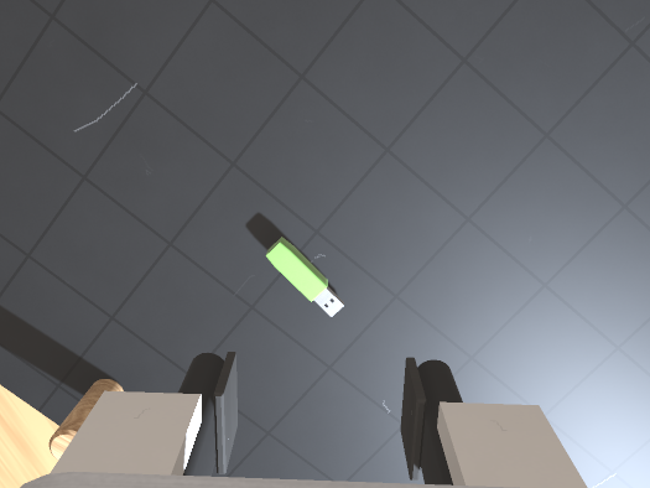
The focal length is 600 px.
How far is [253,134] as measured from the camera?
0.851 feet

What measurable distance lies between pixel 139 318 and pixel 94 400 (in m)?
0.04

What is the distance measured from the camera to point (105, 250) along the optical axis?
27.4 centimetres

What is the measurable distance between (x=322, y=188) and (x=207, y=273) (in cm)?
6.6

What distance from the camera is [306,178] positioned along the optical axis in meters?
0.26

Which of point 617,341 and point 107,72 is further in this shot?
point 617,341

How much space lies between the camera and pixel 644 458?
29.8cm

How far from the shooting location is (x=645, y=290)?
0.903 ft

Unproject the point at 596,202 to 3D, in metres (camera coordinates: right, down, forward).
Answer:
(0.118, -0.018, 0.265)

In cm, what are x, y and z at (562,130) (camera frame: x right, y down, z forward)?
(10.0, -4.8, 25.7)

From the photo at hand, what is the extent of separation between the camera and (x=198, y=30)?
0.25 metres

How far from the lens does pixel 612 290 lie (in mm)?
275

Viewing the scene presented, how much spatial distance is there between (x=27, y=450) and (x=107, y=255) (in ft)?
0.39

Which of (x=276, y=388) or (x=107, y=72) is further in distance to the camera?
(x=276, y=388)

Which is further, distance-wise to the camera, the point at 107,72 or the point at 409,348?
the point at 409,348

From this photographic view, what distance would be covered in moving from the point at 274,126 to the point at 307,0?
52 millimetres

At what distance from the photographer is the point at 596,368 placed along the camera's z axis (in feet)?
0.94

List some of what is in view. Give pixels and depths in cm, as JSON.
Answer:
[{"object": "cylinder", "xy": [79, 415], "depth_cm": 25.8}, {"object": "plug", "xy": [303, 275], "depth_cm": 26.4}]
